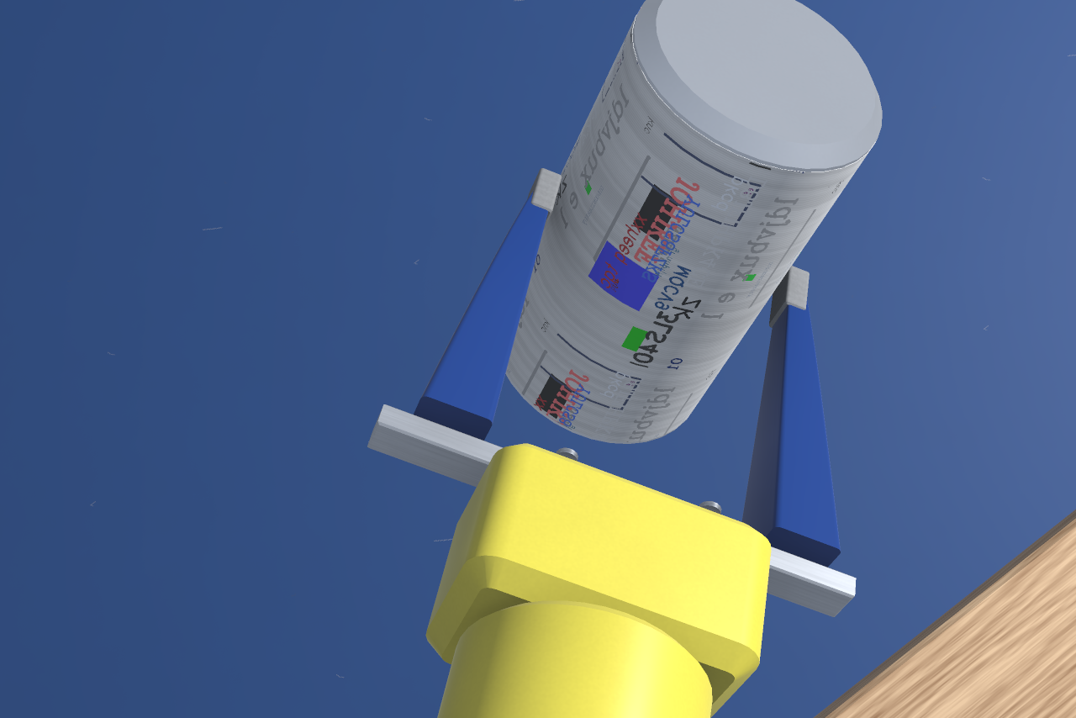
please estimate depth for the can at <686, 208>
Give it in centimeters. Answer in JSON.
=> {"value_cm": 36.1}
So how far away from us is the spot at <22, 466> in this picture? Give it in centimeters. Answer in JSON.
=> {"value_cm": 131.7}
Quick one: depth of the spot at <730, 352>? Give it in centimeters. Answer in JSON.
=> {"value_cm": 41.8}
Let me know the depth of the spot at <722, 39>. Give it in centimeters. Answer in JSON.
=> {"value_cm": 36.3}
